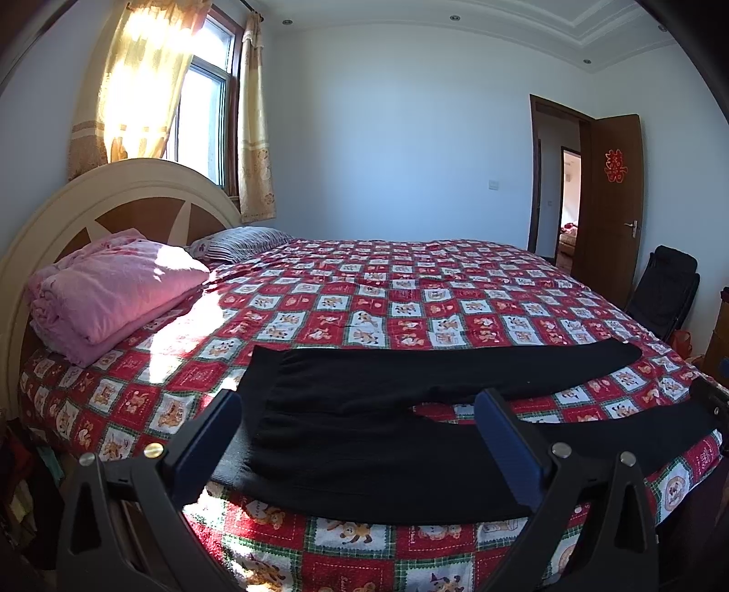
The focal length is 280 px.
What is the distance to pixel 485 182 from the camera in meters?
2.161

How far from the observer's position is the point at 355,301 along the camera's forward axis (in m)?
0.737

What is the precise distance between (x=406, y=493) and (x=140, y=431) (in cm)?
38.9

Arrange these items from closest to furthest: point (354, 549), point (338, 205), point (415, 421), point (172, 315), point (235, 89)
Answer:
1. point (354, 549)
2. point (415, 421)
3. point (172, 315)
4. point (235, 89)
5. point (338, 205)

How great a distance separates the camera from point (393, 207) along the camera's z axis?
7.713 feet

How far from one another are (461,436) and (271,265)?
0.989 meters

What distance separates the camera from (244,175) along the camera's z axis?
5.547ft

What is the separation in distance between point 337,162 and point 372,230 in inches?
27.67

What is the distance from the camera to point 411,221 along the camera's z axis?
2.381m

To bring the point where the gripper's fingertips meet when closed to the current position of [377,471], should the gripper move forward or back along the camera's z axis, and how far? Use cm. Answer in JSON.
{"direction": "forward", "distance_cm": 14.3}

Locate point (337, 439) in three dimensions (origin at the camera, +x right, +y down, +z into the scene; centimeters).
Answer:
(-2.2, 15.6, 31.0)

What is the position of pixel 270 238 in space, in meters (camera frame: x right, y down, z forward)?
(-0.479, -0.401, 1.475)

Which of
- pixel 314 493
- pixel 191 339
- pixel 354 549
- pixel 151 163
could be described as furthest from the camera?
pixel 151 163

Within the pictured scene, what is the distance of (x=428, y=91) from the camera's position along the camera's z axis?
186.3 centimetres

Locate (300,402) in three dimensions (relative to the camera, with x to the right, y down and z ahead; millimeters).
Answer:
(-76, 127, 366)

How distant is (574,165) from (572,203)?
27.23 inches

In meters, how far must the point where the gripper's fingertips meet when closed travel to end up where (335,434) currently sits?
0.219

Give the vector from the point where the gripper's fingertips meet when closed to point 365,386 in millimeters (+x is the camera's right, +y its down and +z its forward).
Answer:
(15, 81, 280)

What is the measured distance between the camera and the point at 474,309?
2.241ft

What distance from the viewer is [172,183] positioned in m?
1.034

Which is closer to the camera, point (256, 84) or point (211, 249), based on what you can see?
point (211, 249)

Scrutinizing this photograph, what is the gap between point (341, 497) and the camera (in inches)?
9.79

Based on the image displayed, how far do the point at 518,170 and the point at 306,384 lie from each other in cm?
271.8

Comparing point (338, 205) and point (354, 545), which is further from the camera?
point (338, 205)

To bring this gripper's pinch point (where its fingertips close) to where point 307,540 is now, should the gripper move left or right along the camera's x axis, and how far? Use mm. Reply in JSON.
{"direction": "left", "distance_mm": 50}

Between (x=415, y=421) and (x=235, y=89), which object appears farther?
(x=235, y=89)

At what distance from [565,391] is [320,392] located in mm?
417
